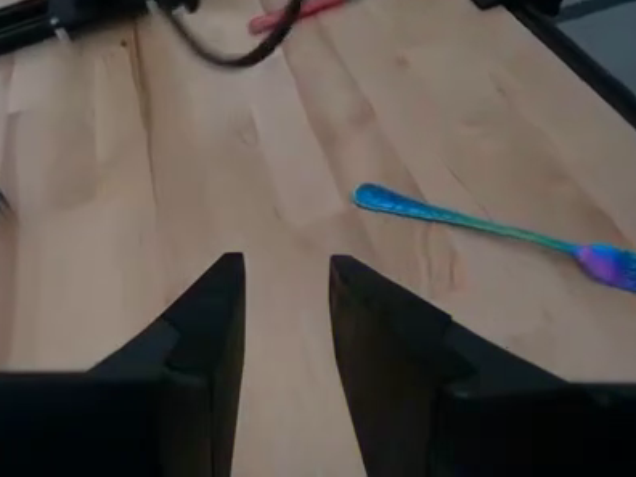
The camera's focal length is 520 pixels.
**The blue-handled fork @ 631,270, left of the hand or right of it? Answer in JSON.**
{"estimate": "right"}

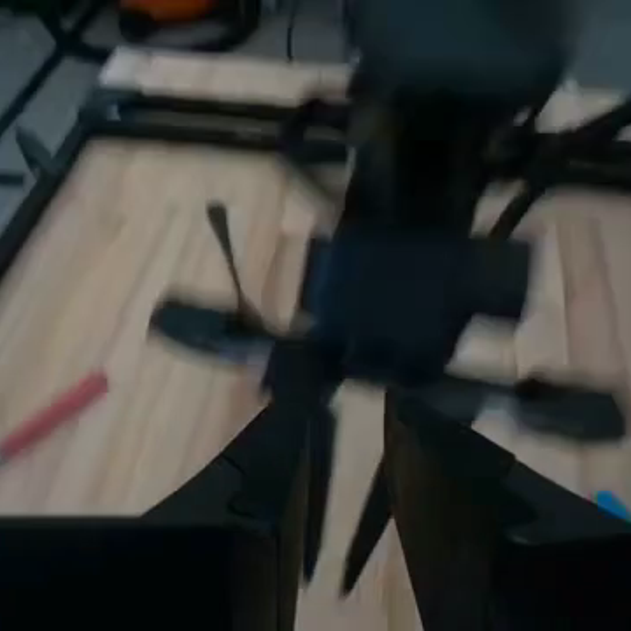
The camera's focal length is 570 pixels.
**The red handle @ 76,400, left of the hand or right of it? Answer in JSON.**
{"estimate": "left"}

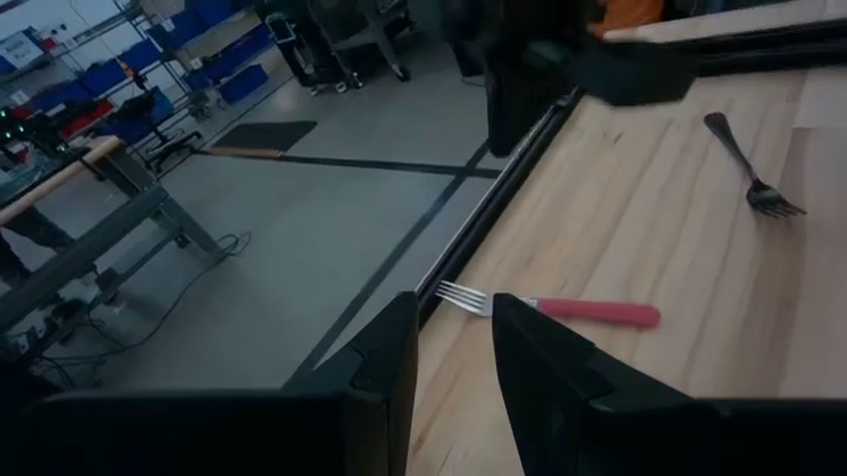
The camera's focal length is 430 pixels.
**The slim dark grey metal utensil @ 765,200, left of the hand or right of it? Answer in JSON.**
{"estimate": "right"}

